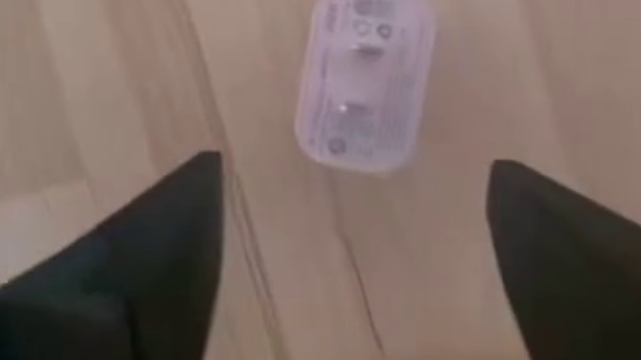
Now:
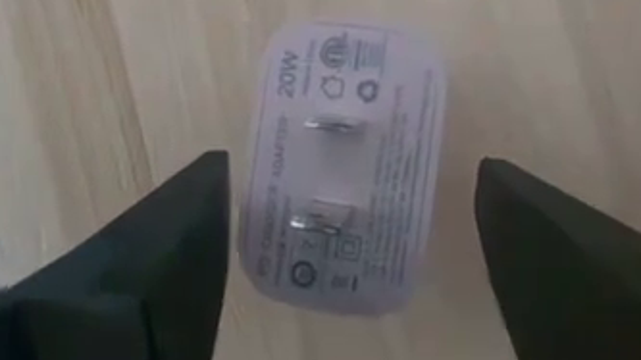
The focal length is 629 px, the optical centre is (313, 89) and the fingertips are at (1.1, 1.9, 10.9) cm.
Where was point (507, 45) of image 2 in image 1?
out of view
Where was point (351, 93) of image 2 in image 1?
[373, 32]
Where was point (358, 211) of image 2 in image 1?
[376, 105]
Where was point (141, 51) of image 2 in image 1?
[204, 11]
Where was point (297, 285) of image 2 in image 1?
[333, 153]
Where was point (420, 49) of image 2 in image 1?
[418, 5]
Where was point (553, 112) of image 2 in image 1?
[506, 45]
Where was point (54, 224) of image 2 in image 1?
[145, 149]
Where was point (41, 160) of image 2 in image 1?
[131, 100]
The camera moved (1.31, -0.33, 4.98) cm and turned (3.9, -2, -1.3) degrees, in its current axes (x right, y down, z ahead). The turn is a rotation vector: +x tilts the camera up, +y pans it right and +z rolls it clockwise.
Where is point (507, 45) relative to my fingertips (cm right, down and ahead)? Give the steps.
In image 1: out of view, so can't triangulate
Depth by eye ≈ 13.1 cm
Right of the camera = (x - centre x) * depth / focal length = (507 - 313) * 13.1 / 629 = 4.0 cm
Down from the camera = (y - centre y) * depth / focal length = (45 - 89) * 13.1 / 629 = -0.9 cm
From the fingertips = (right, down, depth) - fingertips = (4.0, -0.9, 13.1) - (1.1, 1.9, 10.9) = (2.9, -2.8, 2.2) cm
Between the fingers? no
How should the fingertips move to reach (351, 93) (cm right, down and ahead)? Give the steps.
In image 1: (373, 32)
Lens distortion: small
Without the rotation = (373, 32) rotated by (-3.9, 2, 1.3) degrees = (396, 76)
Shift in x = 396 - 351 = 45 px
Pixels from centre = 396 - 313 = 83 px
Depth = (focal length * move right - pixels from centre * move ahead) / shift = (629 * 1.31 - 83 * 4.98) / 45 = (823.99 - 413.34) / 45 = 410.65 / 45 = 9.1 cm
Right of the camera = (x - centre x) * depth / focal length = (351 - 313) * 9.1 / 629 = 0.5 cm
Down from the camera = (y - centre y) * depth / focal length = (93 - 89) * 9.1 / 629 = 0.1 cm
From the fingertips = (right, down, depth) - fingertips = (0.5, 0.1, 9.1) - (1.1, 1.9, 10.9) = (-0.6, -1.8, -1.8) cm
Between the fingers? no
